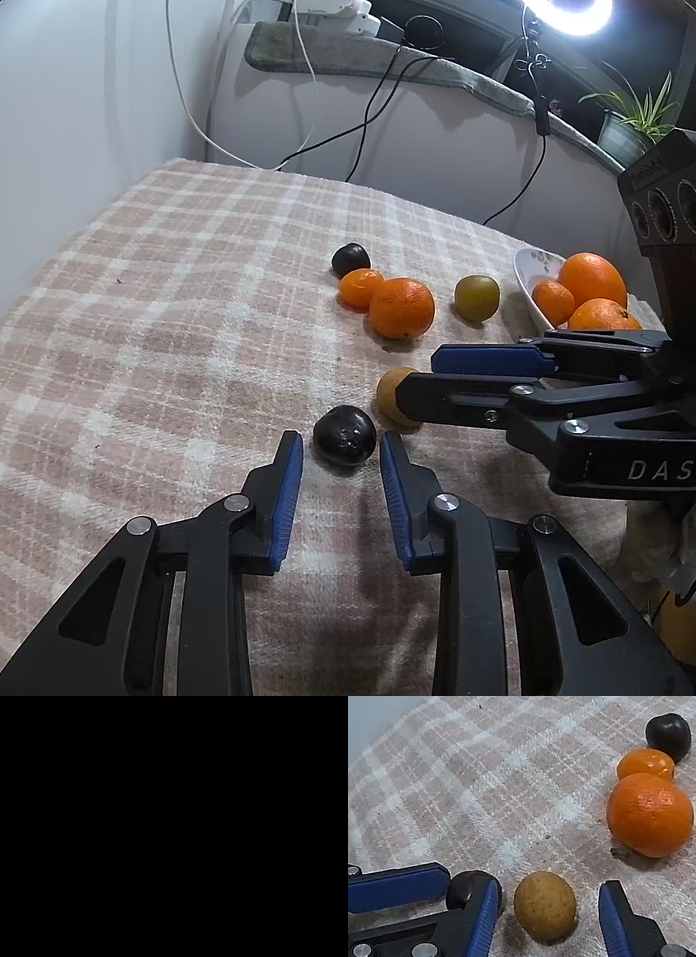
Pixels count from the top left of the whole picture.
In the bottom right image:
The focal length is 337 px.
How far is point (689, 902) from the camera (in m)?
0.126
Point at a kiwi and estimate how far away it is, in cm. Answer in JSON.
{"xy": [545, 905], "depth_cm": 12.4}
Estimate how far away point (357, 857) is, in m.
0.196
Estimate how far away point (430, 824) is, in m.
0.196
